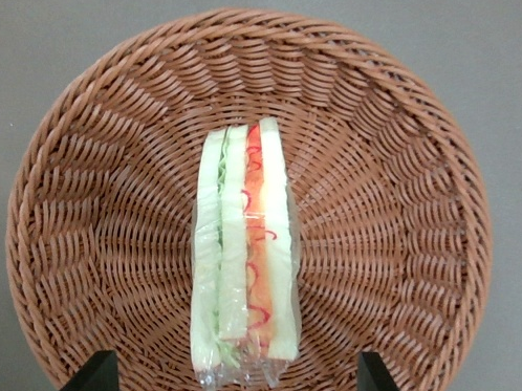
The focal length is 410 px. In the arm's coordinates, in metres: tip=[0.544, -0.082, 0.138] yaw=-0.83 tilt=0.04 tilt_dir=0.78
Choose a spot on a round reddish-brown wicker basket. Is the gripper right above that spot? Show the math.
Round reddish-brown wicker basket: at (386, 179)
Going straight down, the gripper lands at: (242, 346)
Error right in the picture ≈ 0.092 m
Error up in the picture ≈ 0.069 m
Picture right, in the arm's axes = (cos(yaw), sin(yaw)) = (cos(-0.83), sin(-0.83)) = (0.675, -0.738)
Picture up, in the arm's axes = (-sin(yaw), cos(yaw)) = (0.738, 0.675)
Move = error right × picture right + error up × picture up = 0.092 × (0.675, -0.738) + 0.069 × (0.738, 0.675) = (0.113, -0.021) m
Target = tip + move = (0.544, -0.082) + (0.113, -0.021) = (0.657, -0.103) m
Length of the move = √(0.113² + (-0.021)²) = 0.115 m
Lined up (within 0.02 m)? 0.115 ≥ 0.02, so no
